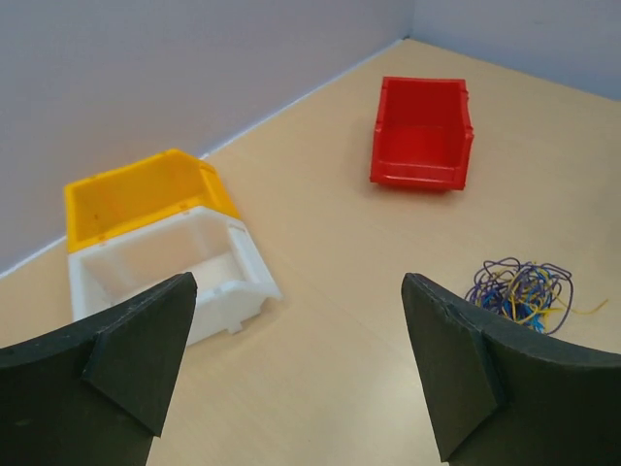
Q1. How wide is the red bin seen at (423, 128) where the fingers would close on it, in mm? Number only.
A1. 120

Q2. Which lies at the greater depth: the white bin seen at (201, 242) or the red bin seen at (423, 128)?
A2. red bin

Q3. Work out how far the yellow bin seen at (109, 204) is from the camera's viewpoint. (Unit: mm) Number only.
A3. 488

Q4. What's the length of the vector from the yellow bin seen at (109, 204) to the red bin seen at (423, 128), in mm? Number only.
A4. 472

